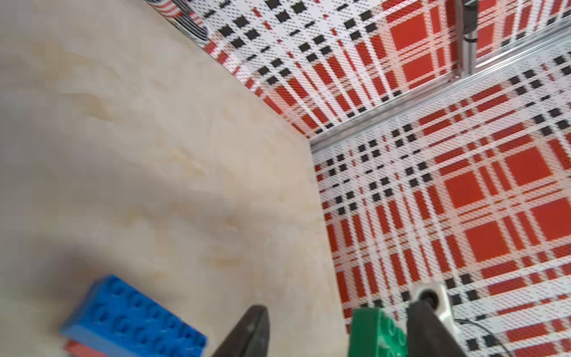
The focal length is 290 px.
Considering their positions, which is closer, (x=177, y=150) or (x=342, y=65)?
(x=177, y=150)

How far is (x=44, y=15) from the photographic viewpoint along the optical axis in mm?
307

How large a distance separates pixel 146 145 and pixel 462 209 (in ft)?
2.04

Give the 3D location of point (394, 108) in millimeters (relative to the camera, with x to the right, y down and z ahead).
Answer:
(298, -179, 736)

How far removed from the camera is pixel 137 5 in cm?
41.4

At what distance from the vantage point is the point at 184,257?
0.35 meters

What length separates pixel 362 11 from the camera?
50.5 cm

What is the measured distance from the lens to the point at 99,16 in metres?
0.36

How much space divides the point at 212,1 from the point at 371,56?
0.33 metres

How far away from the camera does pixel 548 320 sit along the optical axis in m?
0.48

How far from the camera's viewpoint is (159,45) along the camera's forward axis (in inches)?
16.74

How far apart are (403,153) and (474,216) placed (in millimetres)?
220

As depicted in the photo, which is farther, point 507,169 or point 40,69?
point 507,169

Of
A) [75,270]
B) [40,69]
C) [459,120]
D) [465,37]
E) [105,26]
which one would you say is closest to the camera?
[75,270]

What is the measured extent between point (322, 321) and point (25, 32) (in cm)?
53.6

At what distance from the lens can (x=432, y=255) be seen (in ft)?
2.04

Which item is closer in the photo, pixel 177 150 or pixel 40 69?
pixel 40 69

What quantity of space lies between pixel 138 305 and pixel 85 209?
104mm

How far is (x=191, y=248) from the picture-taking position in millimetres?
360

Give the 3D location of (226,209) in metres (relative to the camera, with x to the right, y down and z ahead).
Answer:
(-0.077, 0.039, 0.429)

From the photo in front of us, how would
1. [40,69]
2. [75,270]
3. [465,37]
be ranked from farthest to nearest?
[465,37], [40,69], [75,270]

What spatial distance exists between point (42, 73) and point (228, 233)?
24.4 cm

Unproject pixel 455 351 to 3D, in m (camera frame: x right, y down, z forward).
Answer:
(0.043, 0.040, 0.069)
